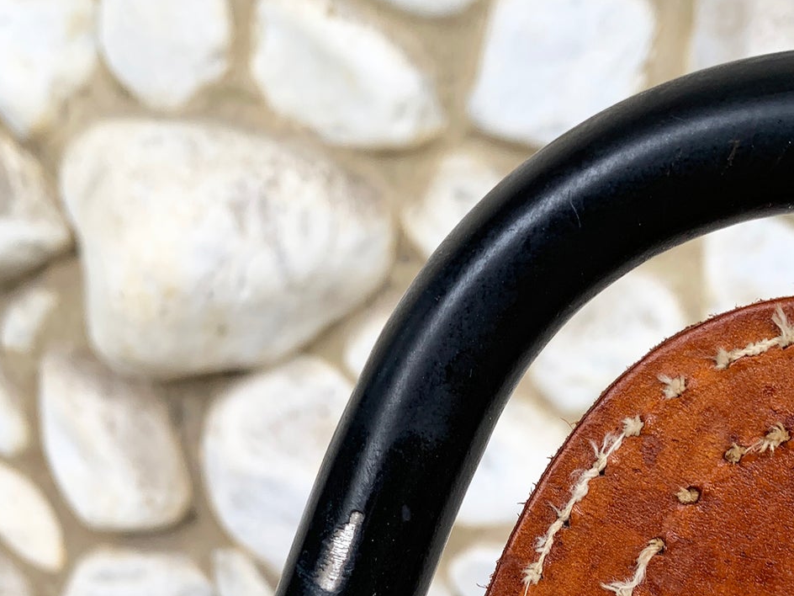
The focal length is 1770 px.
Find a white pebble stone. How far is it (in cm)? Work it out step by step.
Position in the image: (216, 245)
Edges: (76, 227), (389, 262)
Size in pixels = sqrt((389 - 76)^2 + (262 - 227)^2) = 315 px
Actual size ≈ 12.5 cm
Distance from the camera = focal length * actual size / size in pixels = 1770 * 12.5 / 315 = 70.2 cm
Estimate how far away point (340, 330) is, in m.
0.732
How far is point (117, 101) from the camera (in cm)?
72.3
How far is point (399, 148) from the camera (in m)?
0.698
